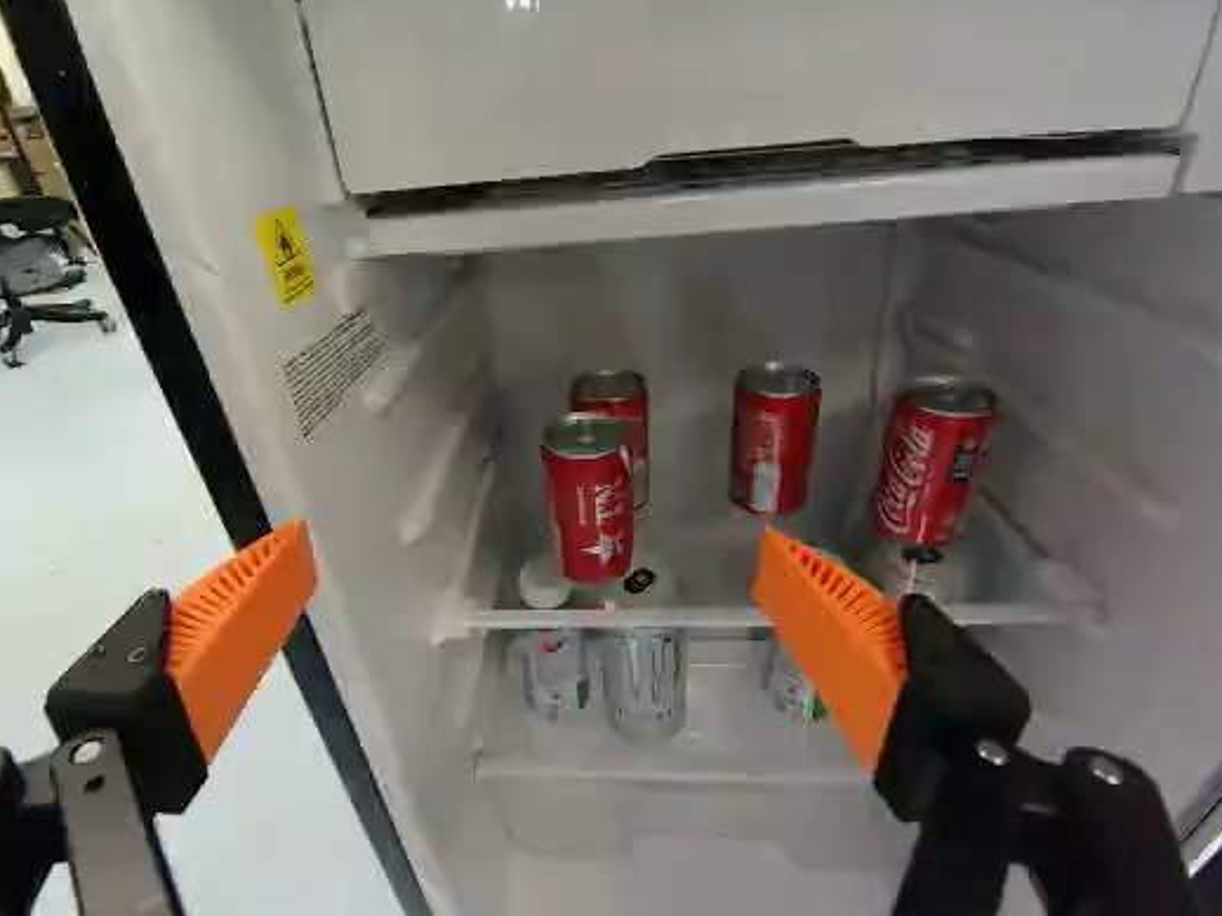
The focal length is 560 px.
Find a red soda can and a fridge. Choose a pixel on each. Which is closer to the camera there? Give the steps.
Red soda can: at (585, 446), depth ≈ 34.3 cm
Fridge: at (450, 118), depth ≈ 21.7 cm
Comparison: 21.7 < 34.3
Closer: fridge
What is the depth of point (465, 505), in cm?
43.7
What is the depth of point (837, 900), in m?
0.509
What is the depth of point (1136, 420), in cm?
28.8
